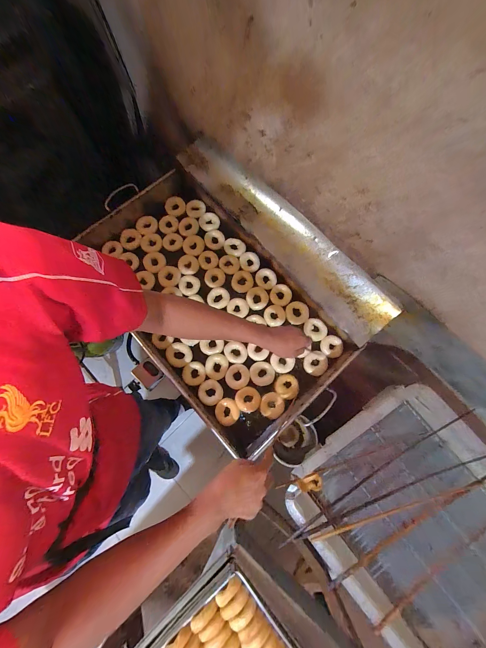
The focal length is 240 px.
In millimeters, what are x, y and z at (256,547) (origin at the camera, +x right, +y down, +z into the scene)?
(44, 722, 761)

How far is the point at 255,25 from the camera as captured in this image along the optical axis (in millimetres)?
400

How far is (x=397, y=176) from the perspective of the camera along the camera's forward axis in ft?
1.363

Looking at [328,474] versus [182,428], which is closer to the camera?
[328,474]

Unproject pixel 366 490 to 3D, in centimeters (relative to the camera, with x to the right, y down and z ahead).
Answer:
(35.5, 47.8, 67.8)

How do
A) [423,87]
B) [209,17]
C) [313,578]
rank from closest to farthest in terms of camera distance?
1. [423,87]
2. [209,17]
3. [313,578]

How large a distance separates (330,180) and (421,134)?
188 millimetres

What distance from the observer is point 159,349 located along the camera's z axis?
72.5cm

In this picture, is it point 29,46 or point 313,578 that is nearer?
point 29,46

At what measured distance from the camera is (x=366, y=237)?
21.95 inches

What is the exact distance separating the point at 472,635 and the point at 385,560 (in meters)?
0.245

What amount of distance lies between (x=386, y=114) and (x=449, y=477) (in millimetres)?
871

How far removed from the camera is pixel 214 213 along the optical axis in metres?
0.810

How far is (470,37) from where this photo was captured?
261 mm

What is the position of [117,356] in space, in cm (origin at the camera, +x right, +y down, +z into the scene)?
(-77.3, 20.1, 145.6)

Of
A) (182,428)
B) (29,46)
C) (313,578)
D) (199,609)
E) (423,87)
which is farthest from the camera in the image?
(182,428)

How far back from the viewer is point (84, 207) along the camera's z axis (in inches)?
35.53

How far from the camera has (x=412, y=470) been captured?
0.681 metres

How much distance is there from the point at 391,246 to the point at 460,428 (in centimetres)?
48.1

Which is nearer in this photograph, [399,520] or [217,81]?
[217,81]

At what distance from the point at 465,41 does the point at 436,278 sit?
0.358 metres

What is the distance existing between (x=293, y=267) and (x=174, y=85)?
0.564 m

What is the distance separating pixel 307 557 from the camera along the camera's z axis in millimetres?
1097
